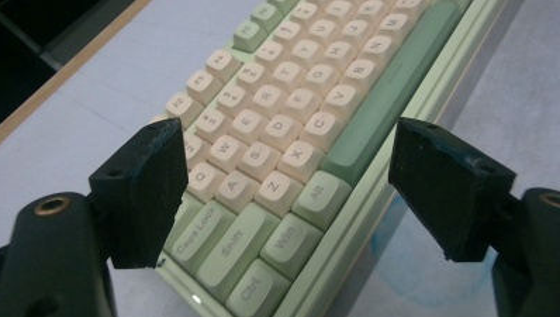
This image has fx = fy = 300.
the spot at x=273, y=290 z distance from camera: 11.4cm
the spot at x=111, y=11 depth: 140.1cm
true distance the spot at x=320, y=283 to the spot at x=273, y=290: 1.8cm
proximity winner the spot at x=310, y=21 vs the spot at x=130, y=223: The spot at x=130, y=223
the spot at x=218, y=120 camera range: 16.6cm
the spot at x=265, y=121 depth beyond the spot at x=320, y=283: 4.5cm
